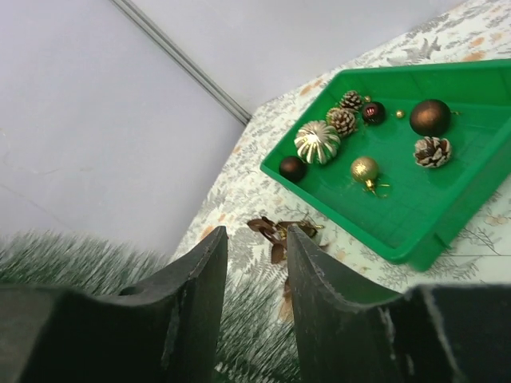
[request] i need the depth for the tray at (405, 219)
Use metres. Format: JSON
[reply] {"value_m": 0.370}
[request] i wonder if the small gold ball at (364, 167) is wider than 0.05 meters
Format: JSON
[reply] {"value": false}
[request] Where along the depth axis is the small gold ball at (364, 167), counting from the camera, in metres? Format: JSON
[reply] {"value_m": 0.428}
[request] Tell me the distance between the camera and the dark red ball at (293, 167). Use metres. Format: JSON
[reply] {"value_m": 0.558}
